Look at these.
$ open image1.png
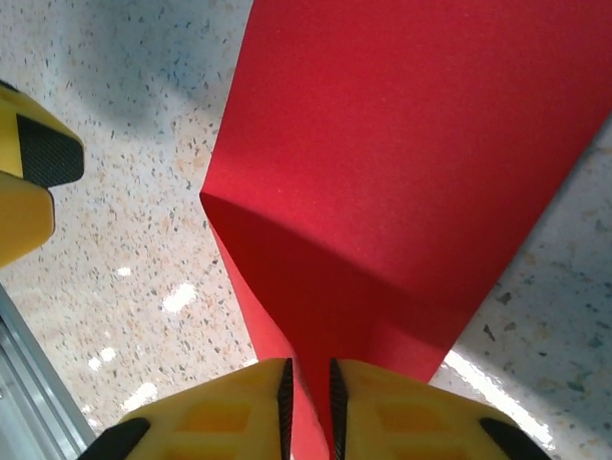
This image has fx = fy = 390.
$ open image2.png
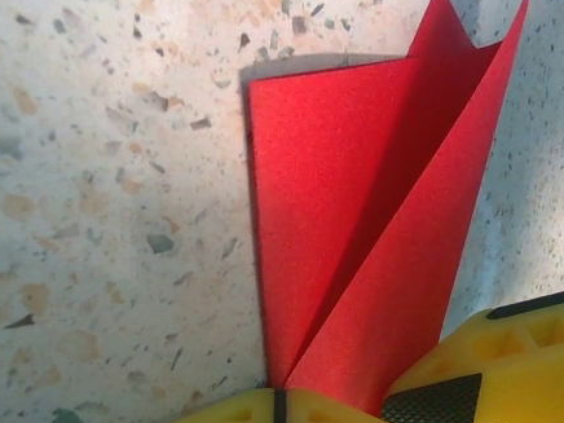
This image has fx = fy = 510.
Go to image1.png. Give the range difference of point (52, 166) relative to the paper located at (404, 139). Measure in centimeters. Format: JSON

{"answer_cm": 4.0}

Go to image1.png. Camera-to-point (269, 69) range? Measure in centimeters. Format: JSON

{"answer_cm": 12.5}

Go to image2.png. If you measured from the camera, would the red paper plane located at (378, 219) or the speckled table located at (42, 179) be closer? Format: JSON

{"answer": "speckled table"}

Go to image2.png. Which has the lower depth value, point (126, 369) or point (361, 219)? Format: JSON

{"answer": "point (126, 369)"}

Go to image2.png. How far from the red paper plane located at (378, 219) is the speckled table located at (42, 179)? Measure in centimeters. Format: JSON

{"answer_cm": 6.5}

